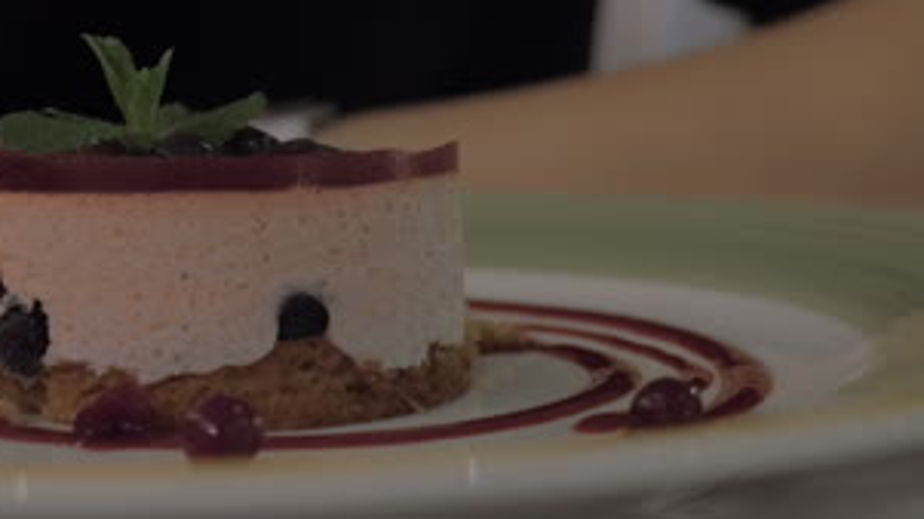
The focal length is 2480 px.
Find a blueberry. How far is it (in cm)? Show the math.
Pixel: (115, 416)
Edge pixels: (72, 428), (155, 409)
Apparent span = √((155 − 72)² + (428 − 409)²) = 85 px
True span ≈ 1.1 cm
Depth = focal length × true span ÷ apparent span = 2480 × 1.1 ÷ 85 = 32.1 cm
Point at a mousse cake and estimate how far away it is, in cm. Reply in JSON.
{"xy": [191, 268], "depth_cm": 34.3}
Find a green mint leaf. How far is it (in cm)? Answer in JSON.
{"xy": [53, 130], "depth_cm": 35.0}
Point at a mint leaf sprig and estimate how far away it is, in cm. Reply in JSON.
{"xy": [130, 109], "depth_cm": 34.9}
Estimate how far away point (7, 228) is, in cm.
35.4
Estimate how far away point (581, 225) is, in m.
0.448
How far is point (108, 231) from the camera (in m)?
0.345
